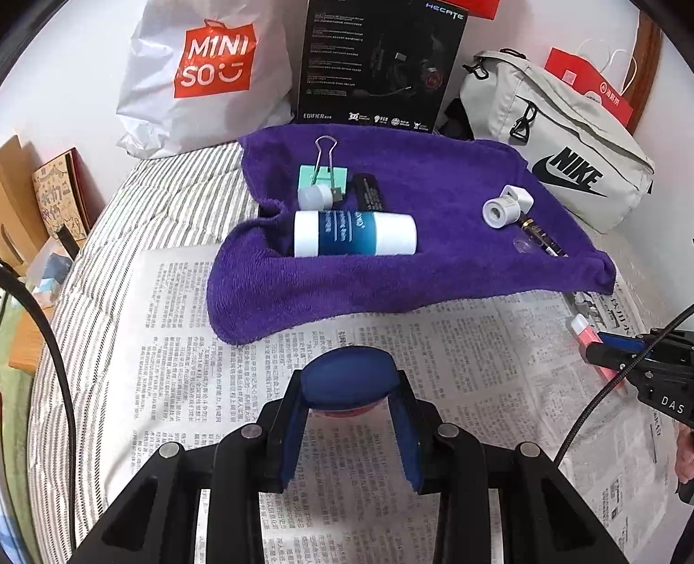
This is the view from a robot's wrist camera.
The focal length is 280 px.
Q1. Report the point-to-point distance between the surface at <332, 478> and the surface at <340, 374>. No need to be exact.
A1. 6 cm

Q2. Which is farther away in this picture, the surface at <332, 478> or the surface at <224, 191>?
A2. the surface at <224, 191>

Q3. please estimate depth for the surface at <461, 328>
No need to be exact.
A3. 17 cm

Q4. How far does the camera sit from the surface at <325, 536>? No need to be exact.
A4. 9 cm

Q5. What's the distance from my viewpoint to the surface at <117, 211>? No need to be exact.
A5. 22 cm

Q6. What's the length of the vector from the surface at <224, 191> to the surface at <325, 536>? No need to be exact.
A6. 28 cm

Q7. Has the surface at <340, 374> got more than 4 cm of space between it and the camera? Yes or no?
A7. yes

